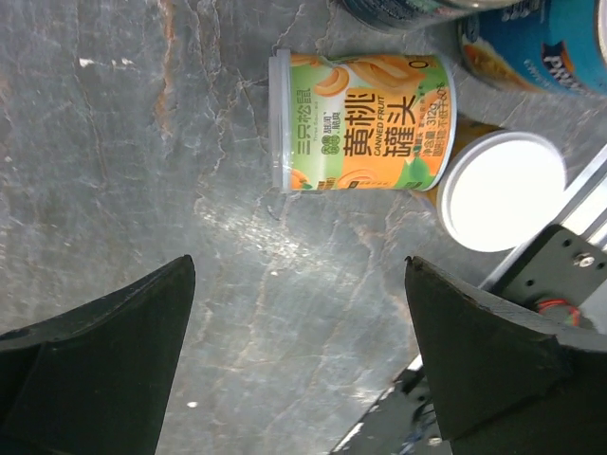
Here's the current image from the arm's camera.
Q1. Drawing a vertical line through the white lid at 503,187, how many of the can at 365,122 and the white lid at 503,187 lie strictly to its right in the picture: none or one?
A1. none

Q2. Relative to the gripper in the camera image, which side does the white lid at 503,187 occupy, right or left?
A2. right

